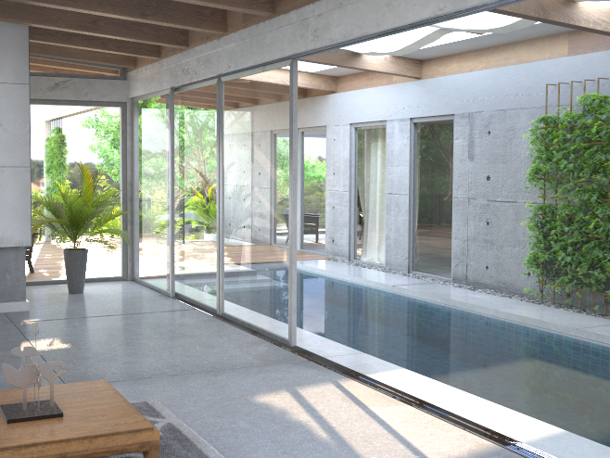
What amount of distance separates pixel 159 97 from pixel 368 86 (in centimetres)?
463

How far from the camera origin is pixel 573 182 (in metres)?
9.96

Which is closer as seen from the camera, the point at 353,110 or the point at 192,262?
the point at 192,262

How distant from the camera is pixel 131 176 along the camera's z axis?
481 inches

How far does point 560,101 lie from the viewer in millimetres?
10356

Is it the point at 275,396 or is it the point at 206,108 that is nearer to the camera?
the point at 275,396

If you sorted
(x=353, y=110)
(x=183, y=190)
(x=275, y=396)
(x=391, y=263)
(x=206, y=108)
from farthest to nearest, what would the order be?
1. (x=353, y=110)
2. (x=391, y=263)
3. (x=183, y=190)
4. (x=206, y=108)
5. (x=275, y=396)

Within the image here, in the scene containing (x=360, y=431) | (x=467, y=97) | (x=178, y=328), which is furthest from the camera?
(x=467, y=97)

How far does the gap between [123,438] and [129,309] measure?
18.8ft

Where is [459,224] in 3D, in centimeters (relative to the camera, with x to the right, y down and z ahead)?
(224, -6, 1215)

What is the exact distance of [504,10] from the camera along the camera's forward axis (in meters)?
8.30

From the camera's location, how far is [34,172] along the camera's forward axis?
11598 millimetres

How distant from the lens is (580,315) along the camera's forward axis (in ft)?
31.9

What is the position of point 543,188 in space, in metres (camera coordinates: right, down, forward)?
(2.97, -0.51, 10.47)

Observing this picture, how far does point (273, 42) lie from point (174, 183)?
3.55m

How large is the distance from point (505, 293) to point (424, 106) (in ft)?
10.7

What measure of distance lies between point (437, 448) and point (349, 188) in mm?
9936

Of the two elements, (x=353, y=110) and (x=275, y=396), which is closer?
(x=275, y=396)

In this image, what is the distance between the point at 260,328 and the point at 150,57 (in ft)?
13.8

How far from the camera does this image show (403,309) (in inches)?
411

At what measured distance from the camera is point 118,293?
1102cm

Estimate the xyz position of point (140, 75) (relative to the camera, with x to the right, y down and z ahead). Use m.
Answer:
(-2.32, -2.17, 11.46)

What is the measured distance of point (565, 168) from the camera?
1031cm
